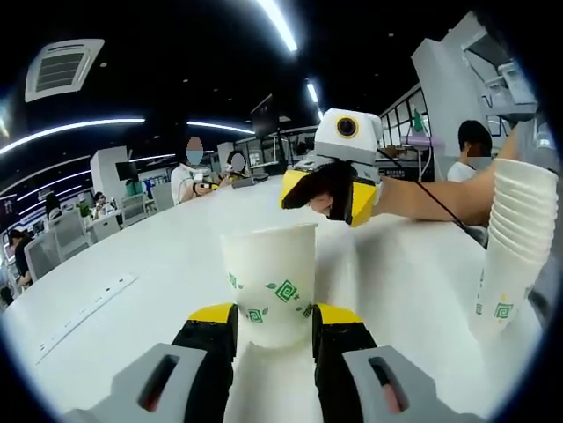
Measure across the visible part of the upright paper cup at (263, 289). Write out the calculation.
Actual size ≈ 5.3 cm
Endpoints: (234, 294), (314, 283)
Size in the image = √((314 - 234)² + (294 - 283)²) = 81 px
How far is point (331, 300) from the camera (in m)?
0.167
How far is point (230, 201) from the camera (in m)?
0.790
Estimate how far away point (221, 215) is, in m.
0.575
